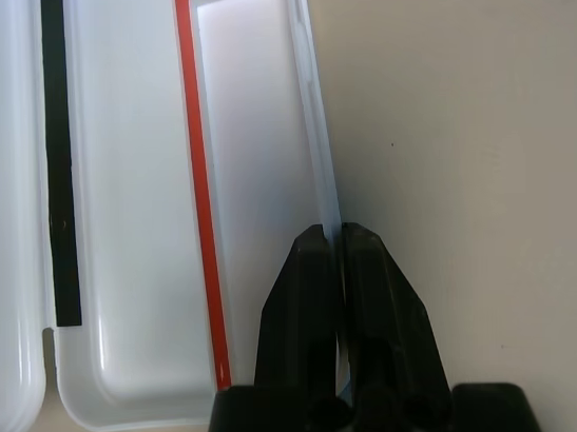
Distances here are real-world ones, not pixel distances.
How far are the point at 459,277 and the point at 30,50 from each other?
164mm

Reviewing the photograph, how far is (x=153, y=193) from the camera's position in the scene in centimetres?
14.2

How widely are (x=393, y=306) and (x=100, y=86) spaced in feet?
0.42

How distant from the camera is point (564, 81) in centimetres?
10.8

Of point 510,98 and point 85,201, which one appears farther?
point 85,201

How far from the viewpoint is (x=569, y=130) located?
107 mm

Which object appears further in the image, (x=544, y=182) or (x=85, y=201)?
(x=85, y=201)

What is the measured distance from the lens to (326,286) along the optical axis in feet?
0.29

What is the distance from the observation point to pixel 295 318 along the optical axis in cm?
8.1

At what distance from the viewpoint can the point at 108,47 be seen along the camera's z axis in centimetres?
15.2

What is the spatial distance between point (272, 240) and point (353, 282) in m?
0.05

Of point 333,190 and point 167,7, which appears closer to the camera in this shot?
point 333,190

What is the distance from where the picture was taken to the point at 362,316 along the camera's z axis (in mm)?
80

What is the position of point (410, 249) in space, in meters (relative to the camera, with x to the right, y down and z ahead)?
(0.033, 0.009, 0.112)

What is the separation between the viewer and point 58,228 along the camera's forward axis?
14.4 cm

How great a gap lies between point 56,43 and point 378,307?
14.9 cm

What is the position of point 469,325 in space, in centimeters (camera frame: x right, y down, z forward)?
(4.7, 2.8, 10.5)

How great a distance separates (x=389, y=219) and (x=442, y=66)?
4.6 cm

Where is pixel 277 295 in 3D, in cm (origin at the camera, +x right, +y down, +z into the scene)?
(-0.2, 1.7, 8.9)

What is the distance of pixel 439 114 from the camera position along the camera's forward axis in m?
0.11

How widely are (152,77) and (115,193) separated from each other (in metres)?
0.04
